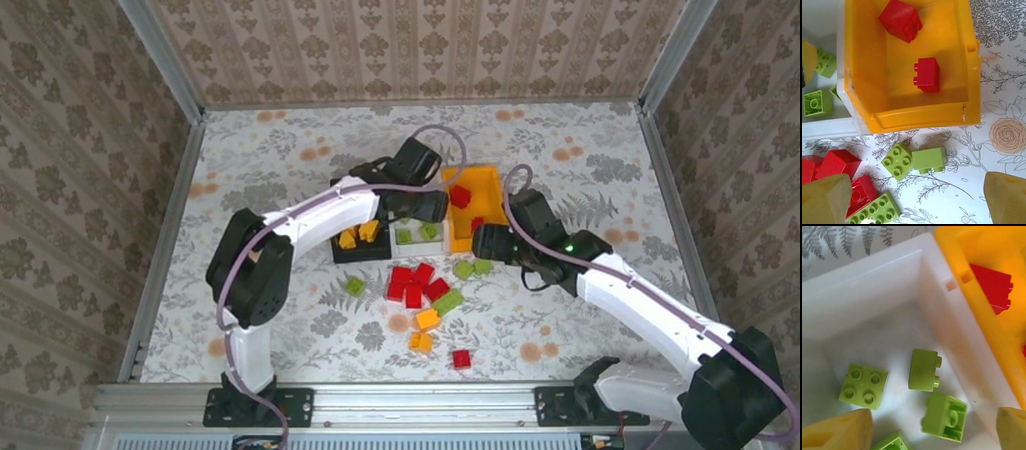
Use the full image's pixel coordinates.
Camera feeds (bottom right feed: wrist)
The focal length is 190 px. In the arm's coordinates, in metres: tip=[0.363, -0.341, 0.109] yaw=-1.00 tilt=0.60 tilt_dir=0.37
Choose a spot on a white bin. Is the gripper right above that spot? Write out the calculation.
White bin: at (869, 305)
Where the gripper would land: (921, 395)
Error right in the image ≈ -0.042 m
Error up in the image ≈ 0.072 m
Image right, in the arm's axes = (cos(yaw), sin(yaw)) = (cos(-1.00), sin(-1.00)) = (0.540, -0.841)
Image up, in the arm's axes = (-sin(yaw), cos(yaw)) = (0.841, 0.540)
Move = error right × image right + error up × image up = -0.042 × (0.540, -0.841) + 0.072 × (0.841, 0.540) = (0.038, 0.074) m
Target = tip + move = (0.363, -0.341) + (0.038, 0.074) = (0.401, -0.267) m
Length of the move = √(0.038² + 0.074²) = 0.083 m
Lined up (within 0.02 m)? 0.083 ≥ 0.02, so no
